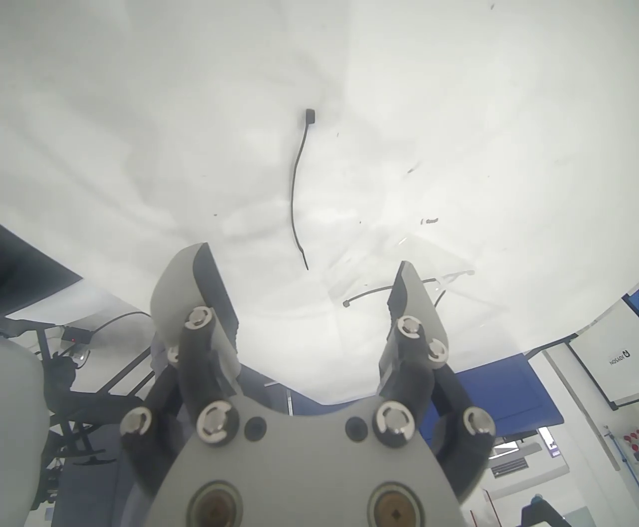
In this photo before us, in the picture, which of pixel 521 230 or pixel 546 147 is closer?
pixel 546 147

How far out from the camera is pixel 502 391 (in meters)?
0.535

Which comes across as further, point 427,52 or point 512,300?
point 512,300

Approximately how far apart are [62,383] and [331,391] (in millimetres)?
1445

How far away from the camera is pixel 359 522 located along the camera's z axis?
0.044m

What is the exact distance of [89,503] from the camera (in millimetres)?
1265

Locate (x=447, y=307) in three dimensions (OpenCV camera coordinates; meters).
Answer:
(0.149, 0.048, 0.254)

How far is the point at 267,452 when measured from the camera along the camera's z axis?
0.053 meters

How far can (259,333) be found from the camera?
0.222 m

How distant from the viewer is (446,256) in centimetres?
18.0

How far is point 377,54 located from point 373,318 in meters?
0.209

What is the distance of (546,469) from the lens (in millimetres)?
3386

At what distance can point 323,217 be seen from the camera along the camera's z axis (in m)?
0.132

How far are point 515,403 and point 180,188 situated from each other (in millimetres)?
763

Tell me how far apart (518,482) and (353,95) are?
6.291m

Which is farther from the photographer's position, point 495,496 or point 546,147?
point 495,496

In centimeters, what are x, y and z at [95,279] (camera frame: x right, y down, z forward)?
(-12.9, 1.0, 13.7)

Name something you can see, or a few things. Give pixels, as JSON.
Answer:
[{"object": "black zip tie", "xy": [293, 185]}]
